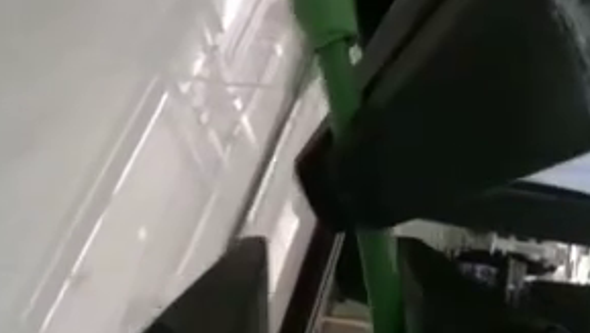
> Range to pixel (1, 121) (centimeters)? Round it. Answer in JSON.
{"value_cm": 20}
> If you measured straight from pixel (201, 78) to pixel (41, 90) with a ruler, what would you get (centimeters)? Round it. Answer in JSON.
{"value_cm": 11}
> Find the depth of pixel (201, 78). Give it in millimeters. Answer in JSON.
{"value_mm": 322}
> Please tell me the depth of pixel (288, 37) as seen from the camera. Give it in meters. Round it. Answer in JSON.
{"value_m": 0.43}
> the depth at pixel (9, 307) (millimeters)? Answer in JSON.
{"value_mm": 214}
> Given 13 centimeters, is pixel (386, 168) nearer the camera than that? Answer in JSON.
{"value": true}
